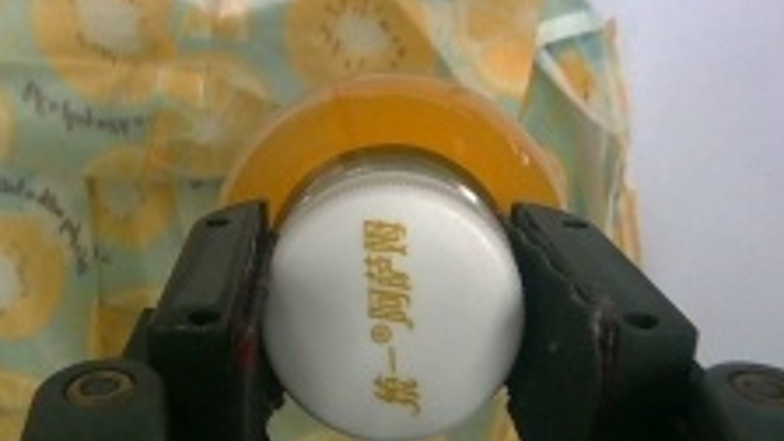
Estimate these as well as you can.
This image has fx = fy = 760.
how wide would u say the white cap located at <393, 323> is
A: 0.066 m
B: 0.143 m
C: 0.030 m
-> C
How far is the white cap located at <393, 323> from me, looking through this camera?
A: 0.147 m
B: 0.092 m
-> B
